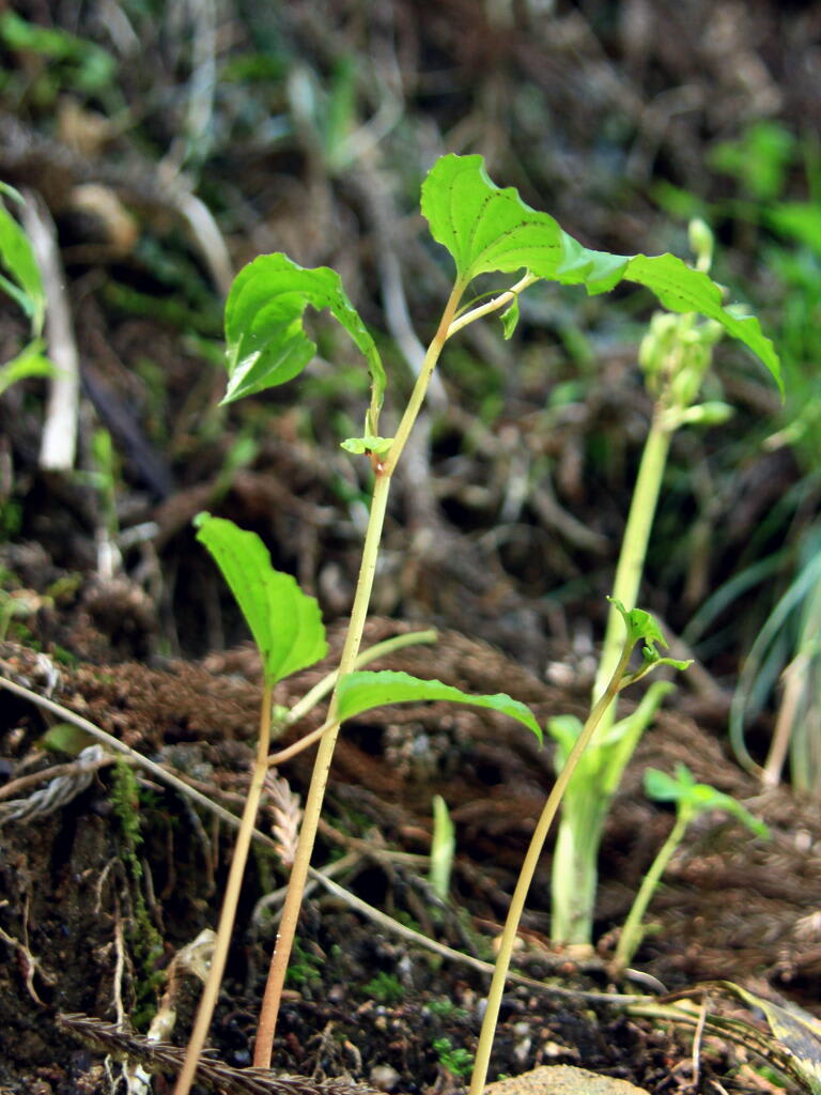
Input: If you measured from the camera, would point <39, 710> or the slender plant stalk located at <349, 666> be closer?
Output: the slender plant stalk located at <349, 666>
Input: distance from the large green leaf located at <556, 255> to the slender plant stalk located at <349, 666>?
Output: 100 millimetres
Input: Compare the depth of the young plant sprout located at <614, 741> and the large green leaf located at <556, 255>. Which is farther?
Output: the young plant sprout
Input: What's the depth to point <10, 878>?
Output: 335 millimetres
Input: Depth of point <198, 635> from the viewer?
Output: 538 millimetres
Input: Quick check: how far is the young plant sprout located at <614, 741> from point <39, 710>?
Output: 157 millimetres
Input: I want to know how far point <241, 310> is from the camera.
Output: 318 millimetres
Input: Work out how far point <10, 878> is from point <241, 310>.
Output: 144 millimetres
